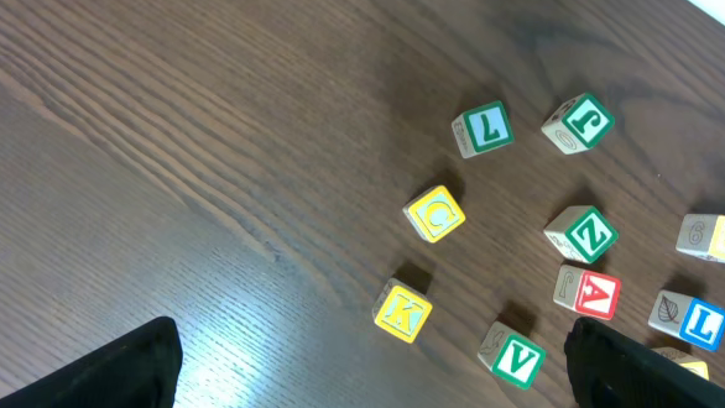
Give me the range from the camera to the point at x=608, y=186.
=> 31.1 cm
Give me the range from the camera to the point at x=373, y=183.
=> 30.3 cm
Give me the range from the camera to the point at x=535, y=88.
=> 31.0 cm
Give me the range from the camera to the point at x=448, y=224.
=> 27.4 cm
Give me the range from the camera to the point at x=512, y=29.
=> 31.1 cm
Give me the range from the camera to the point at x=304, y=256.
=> 29.9 cm
